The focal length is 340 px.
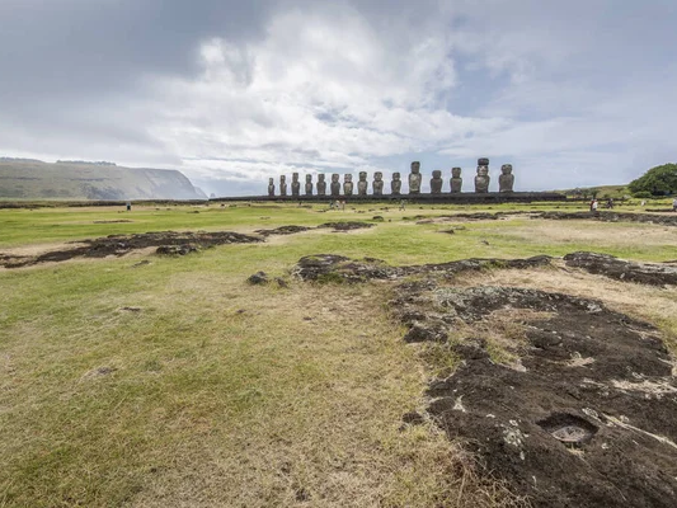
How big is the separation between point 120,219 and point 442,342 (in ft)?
128

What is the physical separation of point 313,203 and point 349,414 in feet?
203

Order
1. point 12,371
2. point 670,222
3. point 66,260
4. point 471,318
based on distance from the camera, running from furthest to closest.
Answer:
1. point 670,222
2. point 66,260
3. point 471,318
4. point 12,371

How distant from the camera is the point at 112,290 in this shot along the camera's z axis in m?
10.4

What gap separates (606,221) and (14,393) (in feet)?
116

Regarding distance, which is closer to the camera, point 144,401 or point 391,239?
point 144,401

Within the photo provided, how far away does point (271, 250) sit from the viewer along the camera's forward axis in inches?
679

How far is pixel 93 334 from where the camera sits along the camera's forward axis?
23.4 ft

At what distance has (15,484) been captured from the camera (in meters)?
3.48

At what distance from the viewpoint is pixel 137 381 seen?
5.41 metres

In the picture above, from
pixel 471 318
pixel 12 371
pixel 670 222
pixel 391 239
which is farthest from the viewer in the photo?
pixel 670 222

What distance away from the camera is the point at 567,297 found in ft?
30.4

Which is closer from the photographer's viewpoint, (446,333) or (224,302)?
(446,333)

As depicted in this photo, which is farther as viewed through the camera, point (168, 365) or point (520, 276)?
point (520, 276)

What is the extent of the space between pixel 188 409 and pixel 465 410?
3769mm

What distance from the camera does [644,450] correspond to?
3.81 metres

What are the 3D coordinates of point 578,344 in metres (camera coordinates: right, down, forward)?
(4.47, 1.70, 6.65)

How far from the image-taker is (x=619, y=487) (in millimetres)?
3308

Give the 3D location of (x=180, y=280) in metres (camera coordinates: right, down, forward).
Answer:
(-5.48, 0.91, 11.66)

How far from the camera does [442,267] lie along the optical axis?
41.8 feet

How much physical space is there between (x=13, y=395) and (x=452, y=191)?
6222 centimetres

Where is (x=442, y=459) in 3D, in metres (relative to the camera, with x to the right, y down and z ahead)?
(1.12, 2.23, 3.80)

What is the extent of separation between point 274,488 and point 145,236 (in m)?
20.7
